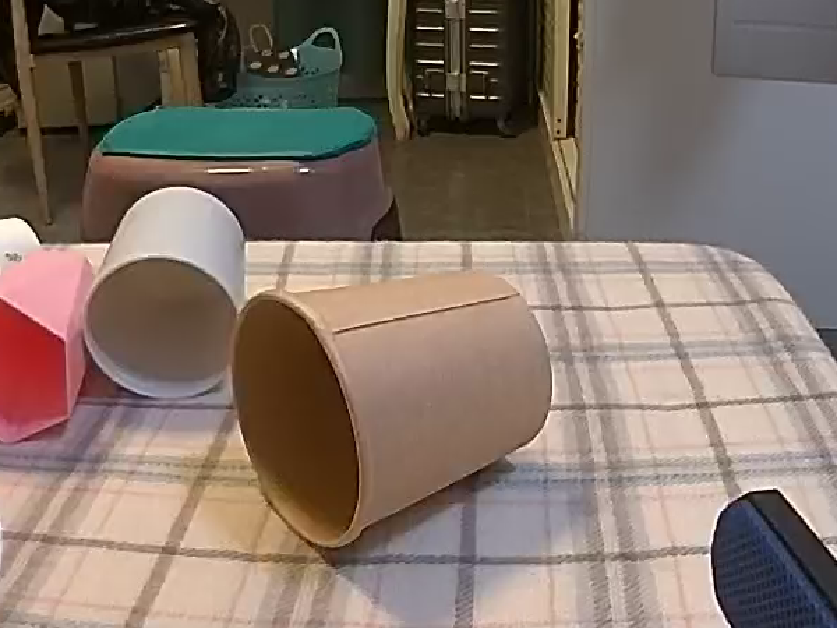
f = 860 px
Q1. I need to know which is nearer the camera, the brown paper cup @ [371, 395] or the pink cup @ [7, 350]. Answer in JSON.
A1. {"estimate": "brown paper cup"}

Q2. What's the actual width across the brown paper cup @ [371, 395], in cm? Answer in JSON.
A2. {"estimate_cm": 7.5}

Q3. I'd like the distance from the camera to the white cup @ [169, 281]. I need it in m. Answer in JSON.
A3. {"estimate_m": 0.361}

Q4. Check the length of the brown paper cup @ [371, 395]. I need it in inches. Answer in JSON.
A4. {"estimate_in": 4.6}

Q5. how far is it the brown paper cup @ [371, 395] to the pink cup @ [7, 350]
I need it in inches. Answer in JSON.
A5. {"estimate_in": 6.6}

